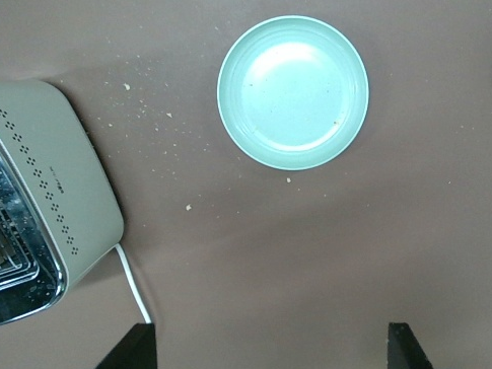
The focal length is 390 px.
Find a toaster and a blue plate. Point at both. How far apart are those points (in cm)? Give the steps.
Toaster: pixel (46, 216), depth ≈ 39.6 cm
Blue plate: pixel (293, 91), depth ≈ 52.7 cm
Gap across the image ≈ 29.5 cm
Depth gap = 52.7 − 39.6 = 13.1 cm
Total distance = √(gap across the image² + depth gap²) = √(29.5² + 13.1²) = 32.3 cm
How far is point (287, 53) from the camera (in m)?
0.513
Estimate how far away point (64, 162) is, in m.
0.452
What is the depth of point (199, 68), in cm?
51.9
